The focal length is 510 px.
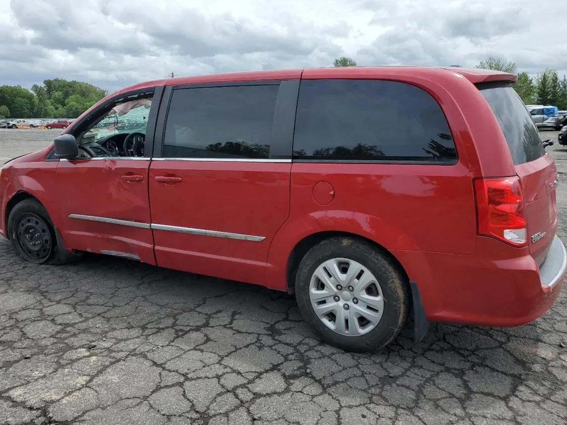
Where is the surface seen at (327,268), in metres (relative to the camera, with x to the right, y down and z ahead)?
(0.28, 0.36, 3.24)

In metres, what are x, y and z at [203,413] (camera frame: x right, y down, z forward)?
(-0.41, 1.03, 2.60)

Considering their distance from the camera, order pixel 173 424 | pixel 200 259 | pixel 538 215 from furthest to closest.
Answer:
pixel 200 259
pixel 538 215
pixel 173 424

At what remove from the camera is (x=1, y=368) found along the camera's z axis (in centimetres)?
304

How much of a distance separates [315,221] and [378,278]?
20.5 inches

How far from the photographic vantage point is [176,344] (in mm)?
3354

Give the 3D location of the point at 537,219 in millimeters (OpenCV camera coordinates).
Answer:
(1476, 39, 2969)

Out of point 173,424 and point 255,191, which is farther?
point 255,191

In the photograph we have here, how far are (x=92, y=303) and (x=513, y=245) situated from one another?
3.12m

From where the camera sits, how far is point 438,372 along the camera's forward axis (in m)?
3.03

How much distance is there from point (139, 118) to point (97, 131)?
1.85 ft

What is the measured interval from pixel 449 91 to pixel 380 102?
1.31 ft

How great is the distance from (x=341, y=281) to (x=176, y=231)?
55.6 inches

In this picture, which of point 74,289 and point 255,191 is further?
point 74,289

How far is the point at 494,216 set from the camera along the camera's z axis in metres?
2.71

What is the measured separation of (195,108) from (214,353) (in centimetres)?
180

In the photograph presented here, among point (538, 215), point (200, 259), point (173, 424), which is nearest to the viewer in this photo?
point (173, 424)

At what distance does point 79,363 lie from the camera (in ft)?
10.2

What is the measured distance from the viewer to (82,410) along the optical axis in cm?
262

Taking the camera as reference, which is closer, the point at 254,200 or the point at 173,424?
the point at 173,424

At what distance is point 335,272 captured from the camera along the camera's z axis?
320cm

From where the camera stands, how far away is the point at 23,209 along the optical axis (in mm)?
4957

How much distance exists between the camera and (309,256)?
330 centimetres
